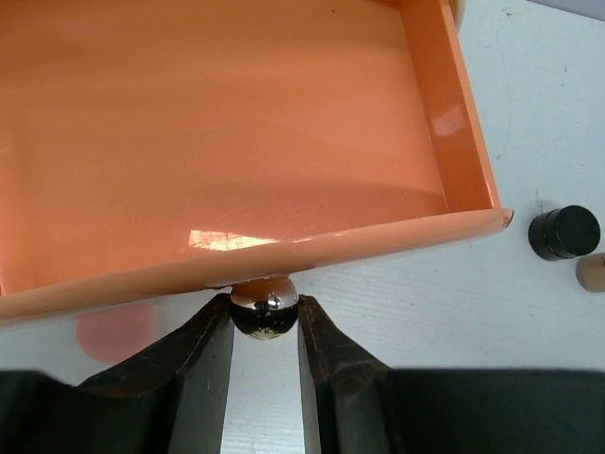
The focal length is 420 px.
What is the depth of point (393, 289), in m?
0.357
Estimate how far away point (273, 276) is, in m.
0.126
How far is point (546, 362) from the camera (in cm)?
36.8
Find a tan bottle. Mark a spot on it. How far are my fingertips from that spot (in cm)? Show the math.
Where the fingertips would meet: pixel (265, 304), depth ≈ 14.9 cm
Tan bottle: pixel (601, 271), depth ≈ 36.3 cm
Forward = object depth − fingertip depth = 36.3 − 14.9 = 21.4 cm
Right of the fingertips ≈ 28.9 cm
Down from the fingertips ≈ -0.4 cm
Distance = √(forward² + right² + down²) = √(21.4² + 28.9² + (-0.4)²) = 36.0 cm
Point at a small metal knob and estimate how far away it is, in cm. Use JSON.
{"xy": [263, 310], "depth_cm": 13.1}
